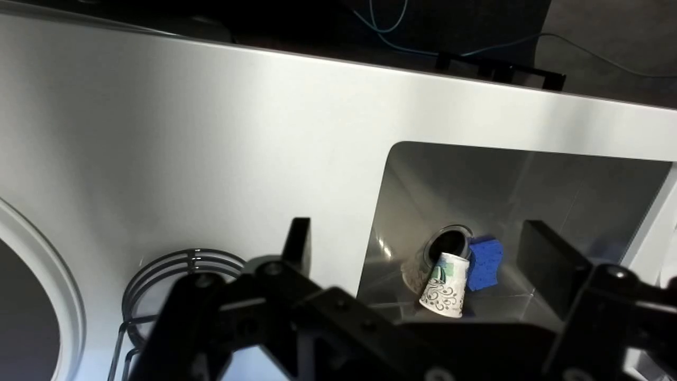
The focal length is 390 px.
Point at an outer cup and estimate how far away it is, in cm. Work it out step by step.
Pixel: (442, 295)
Edges: (429, 279), (463, 289)
Apparent span = √((463 − 429)² + (289 − 279)²) = 35 px
Real span ≈ 7.4 cm
Depth = focal length × real span ÷ apparent span = 390 × 7.4 ÷ 35 = 82.5 cm
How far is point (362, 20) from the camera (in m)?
1.399
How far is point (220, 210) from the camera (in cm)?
44.5
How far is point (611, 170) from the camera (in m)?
0.679
